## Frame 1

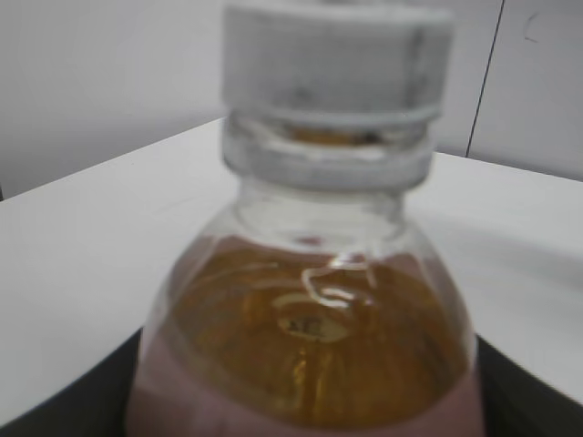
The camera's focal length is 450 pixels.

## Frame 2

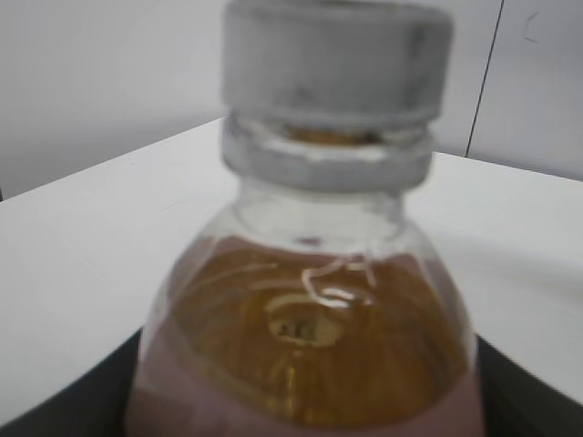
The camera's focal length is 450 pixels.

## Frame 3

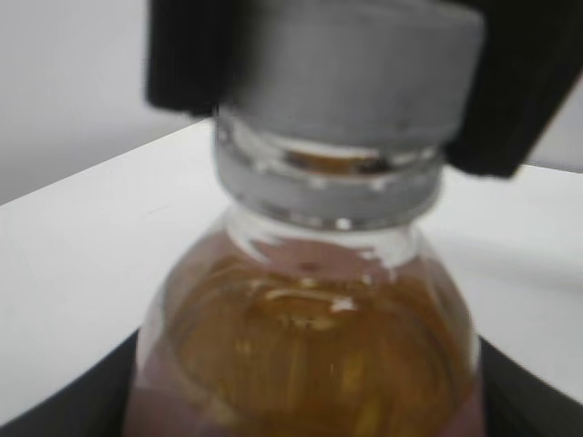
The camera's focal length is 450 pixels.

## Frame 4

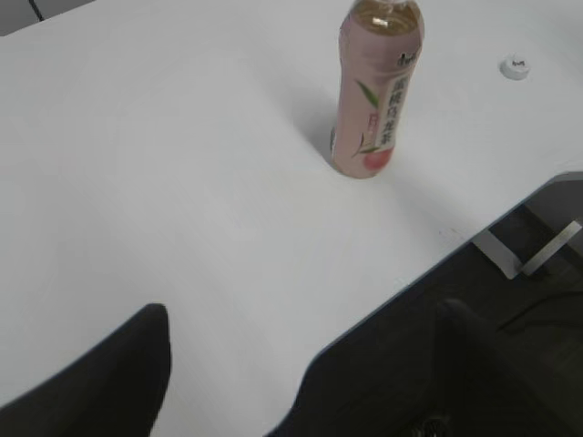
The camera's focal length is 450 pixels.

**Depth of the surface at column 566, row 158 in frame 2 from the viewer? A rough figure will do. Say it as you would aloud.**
fifty-one centimetres

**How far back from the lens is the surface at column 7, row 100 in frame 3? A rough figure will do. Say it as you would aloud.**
forty-seven centimetres

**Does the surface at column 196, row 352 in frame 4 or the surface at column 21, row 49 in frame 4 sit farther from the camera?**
the surface at column 21, row 49 in frame 4

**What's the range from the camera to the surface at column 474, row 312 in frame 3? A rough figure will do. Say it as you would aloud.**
twenty-eight centimetres

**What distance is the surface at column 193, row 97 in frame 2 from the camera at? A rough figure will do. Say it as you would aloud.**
sixty-five centimetres

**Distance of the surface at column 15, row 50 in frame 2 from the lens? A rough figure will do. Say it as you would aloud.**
forty-five centimetres

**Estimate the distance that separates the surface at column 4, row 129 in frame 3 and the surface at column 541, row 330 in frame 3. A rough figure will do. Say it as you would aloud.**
fifty-two centimetres

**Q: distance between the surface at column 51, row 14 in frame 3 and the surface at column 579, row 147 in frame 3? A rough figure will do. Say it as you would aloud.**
sixty centimetres

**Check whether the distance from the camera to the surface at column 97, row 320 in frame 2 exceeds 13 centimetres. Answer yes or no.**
yes

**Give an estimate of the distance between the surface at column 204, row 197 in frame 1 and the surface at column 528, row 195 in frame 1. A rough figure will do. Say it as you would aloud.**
thirty-two centimetres

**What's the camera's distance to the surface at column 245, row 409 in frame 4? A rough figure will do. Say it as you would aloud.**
thirty-one centimetres

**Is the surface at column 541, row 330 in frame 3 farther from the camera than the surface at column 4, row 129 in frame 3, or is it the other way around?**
the surface at column 4, row 129 in frame 3

